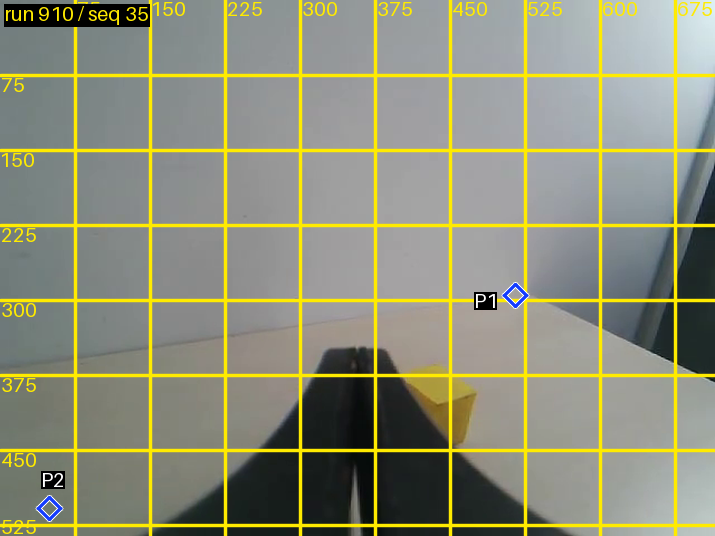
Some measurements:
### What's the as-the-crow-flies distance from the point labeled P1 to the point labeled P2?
roughly 789 millimetres

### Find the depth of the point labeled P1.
roughly 1002 millimetres

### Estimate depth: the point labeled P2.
roughly 420 millimetres

